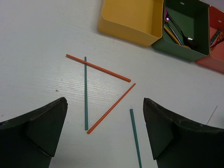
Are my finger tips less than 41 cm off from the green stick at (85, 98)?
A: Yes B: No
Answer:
A: Yes
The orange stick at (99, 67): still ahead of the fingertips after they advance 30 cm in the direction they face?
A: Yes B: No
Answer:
B: No
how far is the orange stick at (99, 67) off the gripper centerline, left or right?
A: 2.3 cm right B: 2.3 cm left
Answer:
B: 2.3 cm left
